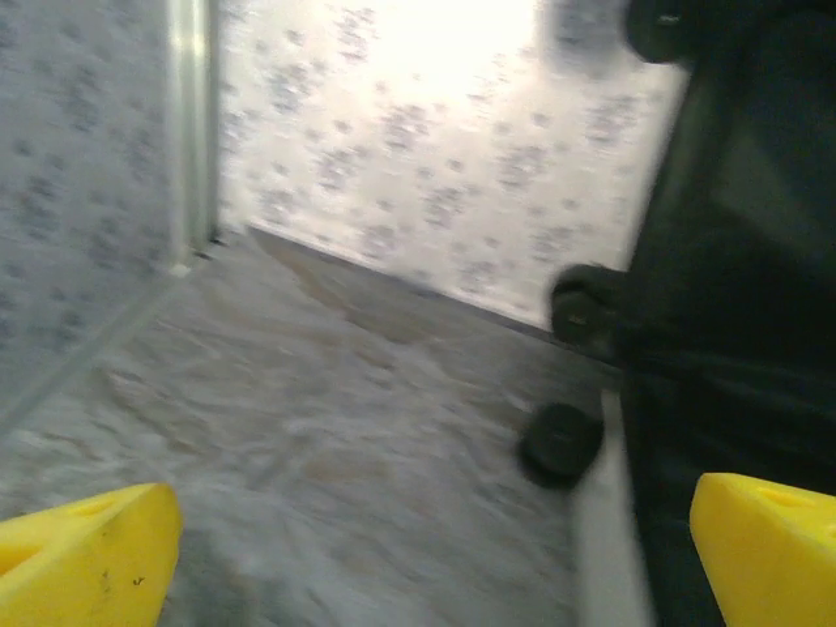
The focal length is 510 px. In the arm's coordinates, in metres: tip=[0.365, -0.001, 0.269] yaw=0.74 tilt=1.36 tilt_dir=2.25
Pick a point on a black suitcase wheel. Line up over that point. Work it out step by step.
Black suitcase wheel: pixel (562, 440)
Going straight down, the gripper lands: below the picture
Offset right in the picture ≈ 0.165 m
Offset up in the picture ≈ 0.204 m
Picture right, in the arm's axes = (cos(yaw), sin(yaw)) = (cos(0.74), sin(0.74)) = (0.738, 0.674)
Picture up, in the arm's axes = (-sin(yaw), cos(yaw)) = (-0.674, 0.738)
Move = offset right × picture right + offset up × picture up = 0.165 × (0.738, 0.674) + 0.204 × (-0.674, 0.738) = (-0.016, 0.262) m
New position = tip + move = (0.365, -0.001) + (-0.016, 0.262) = (0.349, 0.261) m
Distance to move = √((-0.016)² + 0.262²) = 0.262 m
Lined up before moving (within 0.02 m)? 0.262 ≥ 0.02, so no
